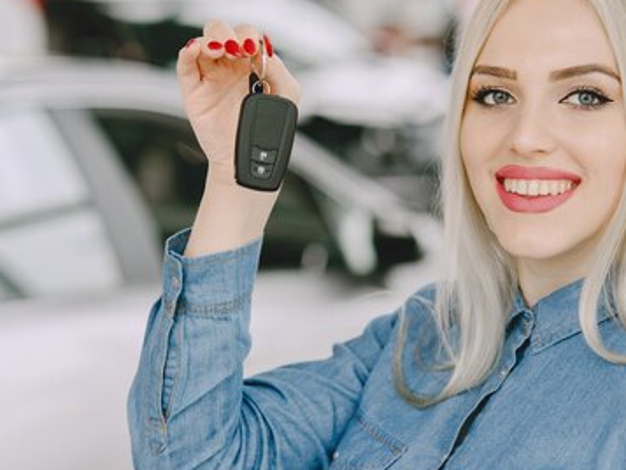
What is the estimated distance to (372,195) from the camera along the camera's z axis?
15.7 ft

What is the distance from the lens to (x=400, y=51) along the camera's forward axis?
14535 mm

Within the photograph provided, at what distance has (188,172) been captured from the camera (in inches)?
172

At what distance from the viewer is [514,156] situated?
79.8 inches

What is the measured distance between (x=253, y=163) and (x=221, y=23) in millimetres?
159

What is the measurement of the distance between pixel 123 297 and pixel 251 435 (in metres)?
1.70

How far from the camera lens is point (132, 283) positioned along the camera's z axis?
12.7 ft

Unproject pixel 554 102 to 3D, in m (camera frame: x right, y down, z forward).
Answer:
(0.27, -0.15, 1.99)

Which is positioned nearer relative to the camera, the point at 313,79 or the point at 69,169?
the point at 69,169

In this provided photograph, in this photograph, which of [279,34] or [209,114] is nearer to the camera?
[209,114]

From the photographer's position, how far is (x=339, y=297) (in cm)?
434

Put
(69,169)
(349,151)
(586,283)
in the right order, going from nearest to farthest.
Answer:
(586,283)
(69,169)
(349,151)

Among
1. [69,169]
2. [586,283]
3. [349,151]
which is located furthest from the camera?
[349,151]

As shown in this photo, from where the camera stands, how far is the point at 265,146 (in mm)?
2020

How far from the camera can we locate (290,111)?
6.63 ft

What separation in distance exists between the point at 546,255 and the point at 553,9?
0.27 meters

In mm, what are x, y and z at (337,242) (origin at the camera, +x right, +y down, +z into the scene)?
(62, 20, 4547)

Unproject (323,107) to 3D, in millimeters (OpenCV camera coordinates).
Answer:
(63, -764, 10888)

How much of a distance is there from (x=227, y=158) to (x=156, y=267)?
1.93 meters

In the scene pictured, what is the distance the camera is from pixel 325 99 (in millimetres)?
10952

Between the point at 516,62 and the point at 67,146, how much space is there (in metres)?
2.02

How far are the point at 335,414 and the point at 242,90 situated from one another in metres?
0.43

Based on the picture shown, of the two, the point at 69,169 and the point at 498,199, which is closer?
the point at 498,199
